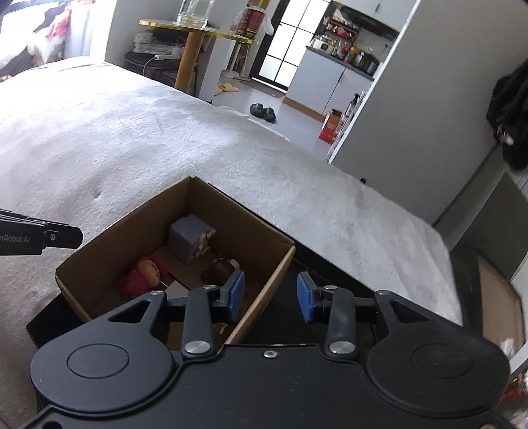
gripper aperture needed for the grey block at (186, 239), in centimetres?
5.3
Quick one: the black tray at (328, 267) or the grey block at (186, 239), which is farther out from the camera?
black tray
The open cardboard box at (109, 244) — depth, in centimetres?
19.6
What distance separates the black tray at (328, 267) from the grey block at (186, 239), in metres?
0.211
